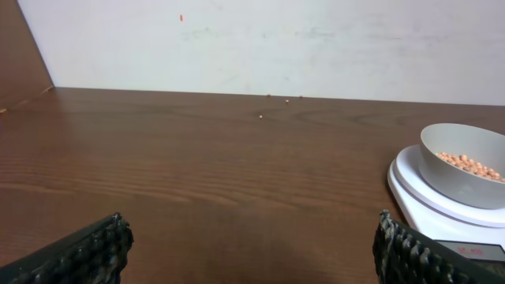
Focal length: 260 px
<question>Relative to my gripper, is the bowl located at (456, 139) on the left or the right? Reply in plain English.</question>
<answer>I'd say right.</answer>
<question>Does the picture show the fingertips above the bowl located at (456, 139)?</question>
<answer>No.</answer>
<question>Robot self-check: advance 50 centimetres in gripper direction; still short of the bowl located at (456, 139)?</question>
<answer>No</answer>
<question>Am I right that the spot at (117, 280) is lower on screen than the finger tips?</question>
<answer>Yes.</answer>
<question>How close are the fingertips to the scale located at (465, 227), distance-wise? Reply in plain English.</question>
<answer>I estimate 28.9 centimetres.</answer>
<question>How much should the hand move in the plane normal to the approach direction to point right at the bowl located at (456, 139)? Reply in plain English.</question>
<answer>The in-plane displacement from the gripper axis to the bowl located at (456, 139) amounts to 26.5 centimetres right and 7.0 centimetres down.</answer>
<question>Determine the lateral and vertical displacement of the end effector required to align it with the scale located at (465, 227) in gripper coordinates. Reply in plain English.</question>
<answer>Move the gripper 22.4 centimetres right and 12.7 centimetres down.</answer>
